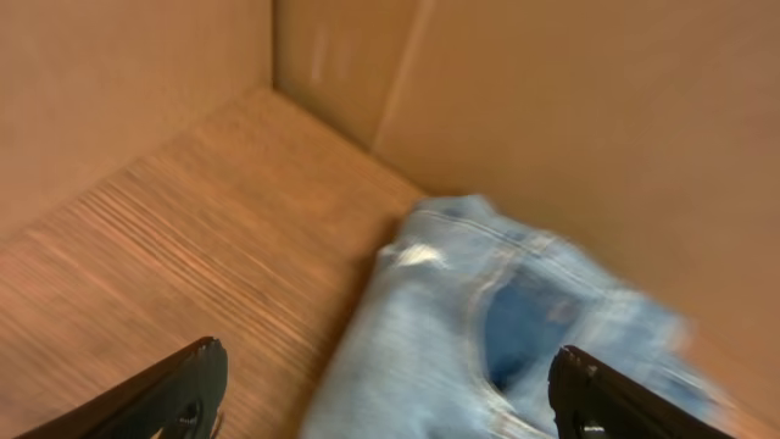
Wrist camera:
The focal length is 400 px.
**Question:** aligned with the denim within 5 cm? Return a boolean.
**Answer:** False

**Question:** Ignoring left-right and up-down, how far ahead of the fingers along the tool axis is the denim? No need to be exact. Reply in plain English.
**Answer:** Close to 12 cm.

